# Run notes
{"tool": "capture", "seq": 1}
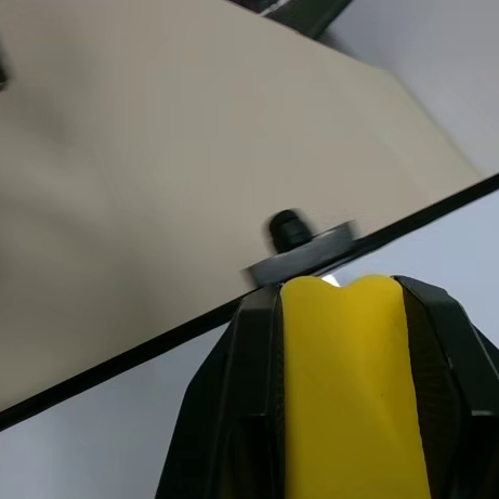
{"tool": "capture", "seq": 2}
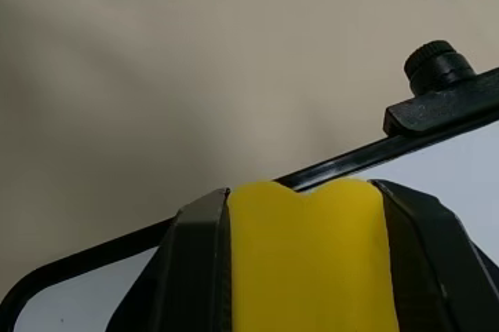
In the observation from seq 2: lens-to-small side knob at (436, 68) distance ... 128 mm
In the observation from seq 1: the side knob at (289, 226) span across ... 12 mm
